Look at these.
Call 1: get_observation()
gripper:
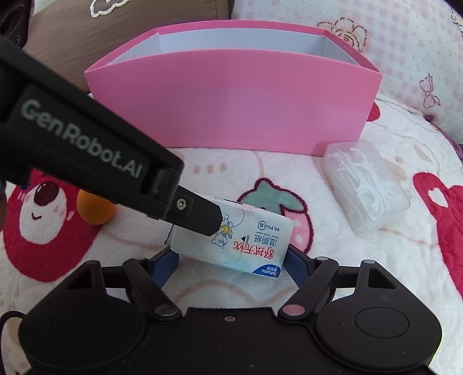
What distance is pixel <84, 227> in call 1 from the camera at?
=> About 180 millimeters
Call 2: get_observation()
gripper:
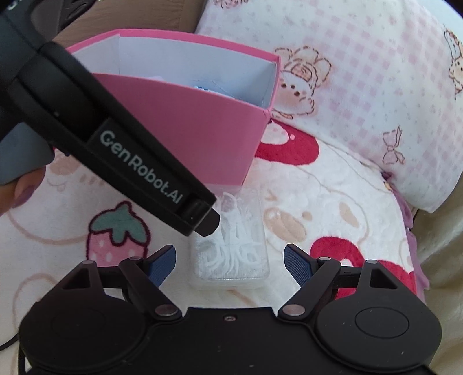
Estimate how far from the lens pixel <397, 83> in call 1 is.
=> About 269 millimeters
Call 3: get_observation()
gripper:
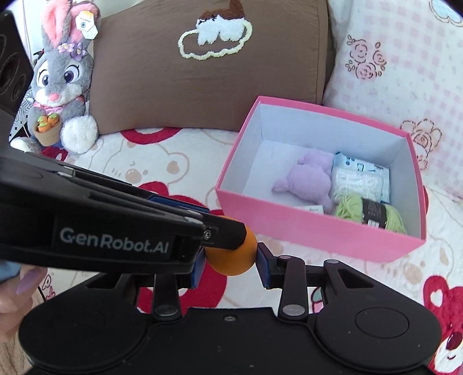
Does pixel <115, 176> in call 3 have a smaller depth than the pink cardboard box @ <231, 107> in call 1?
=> No
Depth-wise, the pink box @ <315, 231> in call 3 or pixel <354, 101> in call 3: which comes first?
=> The pink box @ <315, 231> in call 3
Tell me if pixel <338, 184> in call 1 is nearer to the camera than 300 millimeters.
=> Yes
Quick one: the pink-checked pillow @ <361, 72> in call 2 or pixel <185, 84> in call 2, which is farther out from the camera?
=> Pixel <185, 84> in call 2
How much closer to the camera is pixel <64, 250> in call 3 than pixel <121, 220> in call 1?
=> 149 millimeters
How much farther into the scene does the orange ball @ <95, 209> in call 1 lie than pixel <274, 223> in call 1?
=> About 42 millimeters
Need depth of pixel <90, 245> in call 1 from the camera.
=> About 169 millimeters
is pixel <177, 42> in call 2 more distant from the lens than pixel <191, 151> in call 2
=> Yes
